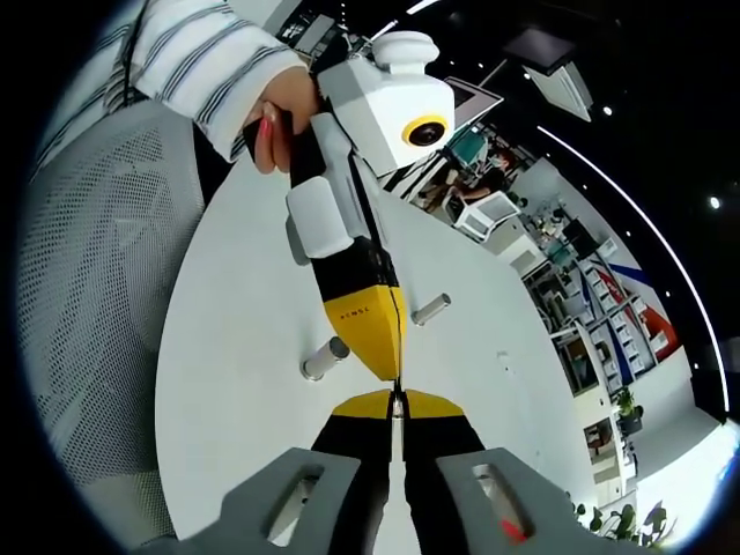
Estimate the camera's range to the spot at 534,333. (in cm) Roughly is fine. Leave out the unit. 74
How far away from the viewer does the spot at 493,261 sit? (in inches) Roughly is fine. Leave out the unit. 35
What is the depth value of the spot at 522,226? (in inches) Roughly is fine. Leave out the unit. 119
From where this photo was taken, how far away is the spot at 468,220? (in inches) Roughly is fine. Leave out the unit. 82
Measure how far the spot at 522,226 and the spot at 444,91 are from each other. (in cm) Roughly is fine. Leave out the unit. 356
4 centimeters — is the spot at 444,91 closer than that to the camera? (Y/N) N.
